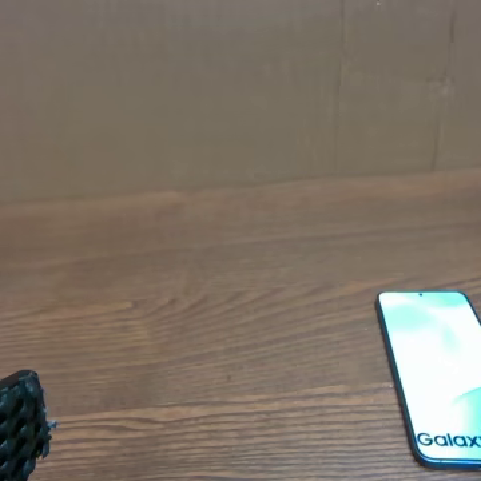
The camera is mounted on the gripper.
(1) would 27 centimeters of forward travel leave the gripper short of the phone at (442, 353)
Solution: no
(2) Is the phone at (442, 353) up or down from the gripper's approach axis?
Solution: down
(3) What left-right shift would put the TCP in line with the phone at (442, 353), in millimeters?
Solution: right 136
